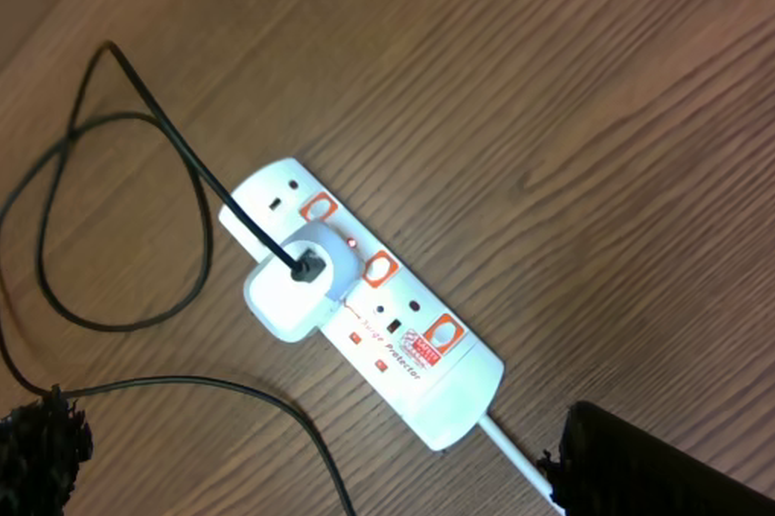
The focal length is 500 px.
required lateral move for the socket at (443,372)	Right
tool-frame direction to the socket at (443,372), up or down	Down
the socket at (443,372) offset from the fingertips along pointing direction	15.6 cm
